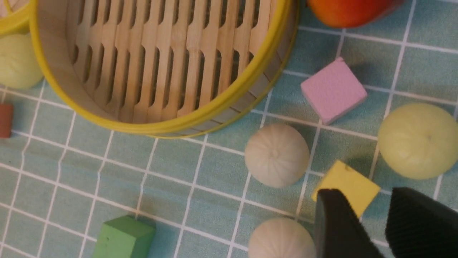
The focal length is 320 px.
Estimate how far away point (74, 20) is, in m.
0.305
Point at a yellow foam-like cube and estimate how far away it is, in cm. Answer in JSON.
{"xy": [342, 179], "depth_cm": 23.5}
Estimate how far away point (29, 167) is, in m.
0.349
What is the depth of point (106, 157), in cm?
32.6
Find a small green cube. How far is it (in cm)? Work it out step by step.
Position in the image: (126, 235)
Edges: (98, 236), (153, 236)
Apparent span = 153 - 98 = 55 px
True span ≈ 4.7 cm
Distance = focal length * true span / apparent span = 320 * 4.7 / 55 = 27.3 cm
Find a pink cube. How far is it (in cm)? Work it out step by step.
Position in the image: (334, 92)
Edges: (312, 106), (355, 76)
Apparent span = sqrt((355 - 312)^2 + (106 - 76)^2) = 52 px
True span ≈ 3.7 cm
Distance = focal length * true span / apparent span = 320 * 3.7 / 52 = 22.8 cm
